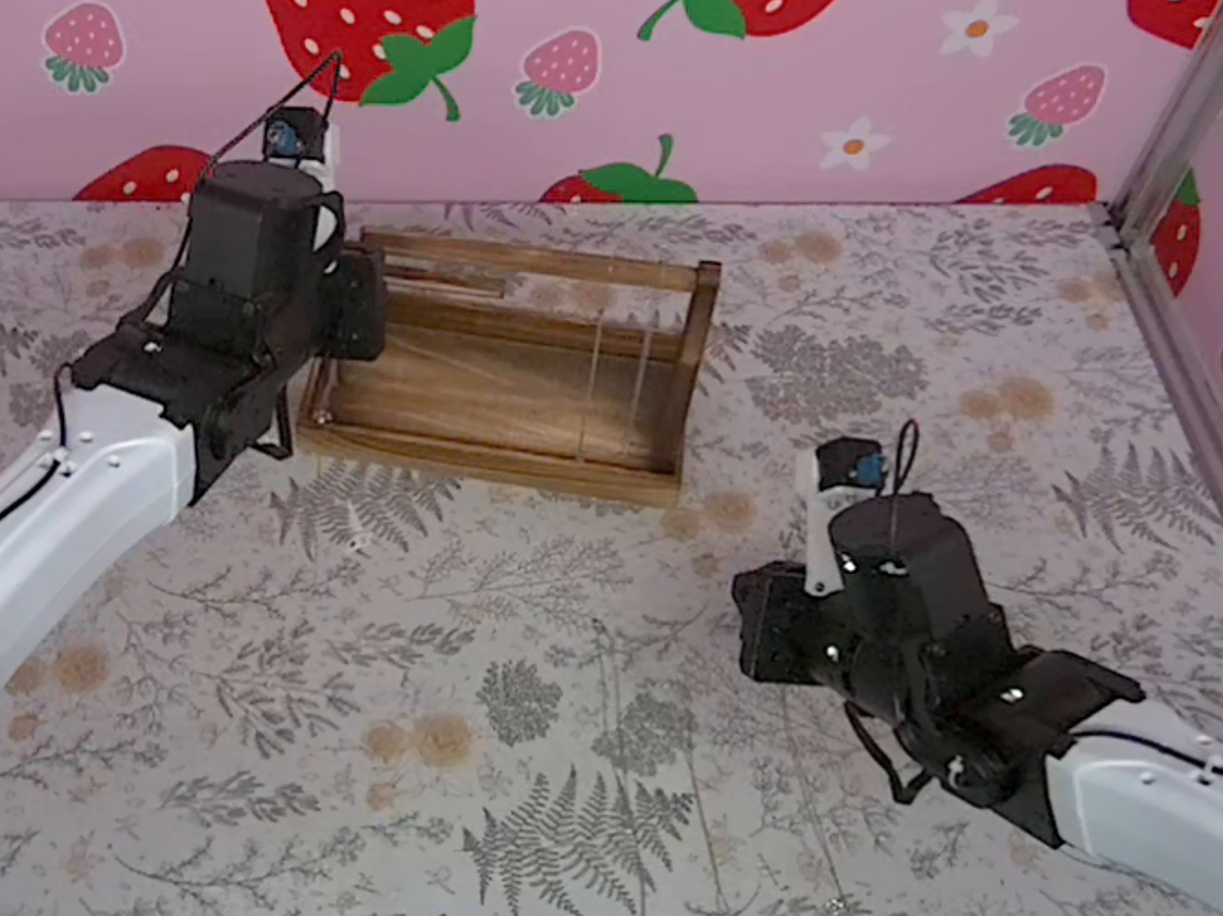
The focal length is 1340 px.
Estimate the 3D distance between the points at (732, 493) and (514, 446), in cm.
17.4
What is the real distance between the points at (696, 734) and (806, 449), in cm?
26.9
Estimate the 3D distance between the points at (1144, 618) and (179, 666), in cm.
70.4
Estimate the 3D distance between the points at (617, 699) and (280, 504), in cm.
29.6
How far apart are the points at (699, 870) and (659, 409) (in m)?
0.354
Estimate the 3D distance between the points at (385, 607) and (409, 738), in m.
0.105
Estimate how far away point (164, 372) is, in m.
0.630
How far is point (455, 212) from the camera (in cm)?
123.9
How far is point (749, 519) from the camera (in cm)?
103.8
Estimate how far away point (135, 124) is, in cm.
120.4
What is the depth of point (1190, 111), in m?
1.163
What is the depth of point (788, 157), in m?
1.234
